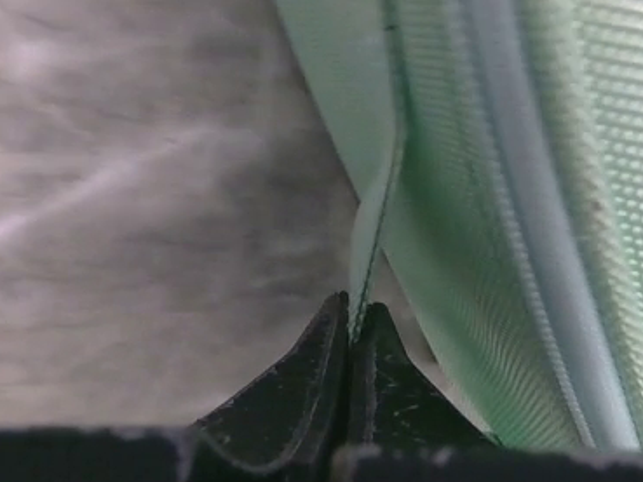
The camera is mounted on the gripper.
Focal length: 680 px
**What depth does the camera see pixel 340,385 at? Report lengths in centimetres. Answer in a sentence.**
The estimated depth of pixel 340,385 from the camera is 10.0cm.

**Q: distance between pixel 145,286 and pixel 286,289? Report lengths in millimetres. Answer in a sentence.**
The distance of pixel 145,286 from pixel 286,289 is about 34mm.

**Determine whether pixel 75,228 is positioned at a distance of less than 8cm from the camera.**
no

